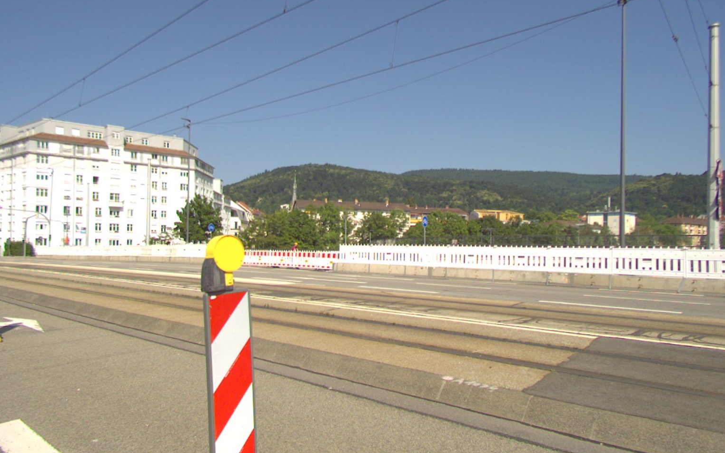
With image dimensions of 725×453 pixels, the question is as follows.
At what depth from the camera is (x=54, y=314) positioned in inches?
360

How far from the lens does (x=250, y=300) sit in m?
10.0

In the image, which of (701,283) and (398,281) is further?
(398,281)

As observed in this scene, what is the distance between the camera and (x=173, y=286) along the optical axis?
13.7 m

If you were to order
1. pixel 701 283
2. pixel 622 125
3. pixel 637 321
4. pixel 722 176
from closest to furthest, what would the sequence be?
1. pixel 637 321
2. pixel 701 283
3. pixel 722 176
4. pixel 622 125

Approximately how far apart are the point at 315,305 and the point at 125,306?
375cm

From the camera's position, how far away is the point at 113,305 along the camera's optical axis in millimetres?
9280

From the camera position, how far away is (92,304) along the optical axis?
9487 mm

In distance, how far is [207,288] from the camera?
43.0 feet

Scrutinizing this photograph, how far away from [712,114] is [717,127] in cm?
50

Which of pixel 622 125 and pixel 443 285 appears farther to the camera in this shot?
pixel 622 125

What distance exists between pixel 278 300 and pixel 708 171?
17561mm

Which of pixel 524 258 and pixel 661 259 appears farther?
pixel 524 258

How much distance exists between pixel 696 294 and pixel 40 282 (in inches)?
822

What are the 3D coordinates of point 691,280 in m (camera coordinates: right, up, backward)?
(10.52, -1.70, -15.64)

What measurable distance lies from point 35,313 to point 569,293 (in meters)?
14.3

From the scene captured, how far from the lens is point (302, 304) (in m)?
9.45

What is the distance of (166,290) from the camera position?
12342 mm

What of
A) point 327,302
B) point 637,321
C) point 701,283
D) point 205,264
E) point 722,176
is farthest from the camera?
point 205,264

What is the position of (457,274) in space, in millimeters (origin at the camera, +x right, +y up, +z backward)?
(4093, -2039, -20842)

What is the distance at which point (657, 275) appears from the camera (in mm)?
16404

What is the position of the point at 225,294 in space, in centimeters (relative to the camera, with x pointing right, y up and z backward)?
(-332, -159, -1131)

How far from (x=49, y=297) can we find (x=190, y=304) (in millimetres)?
4072
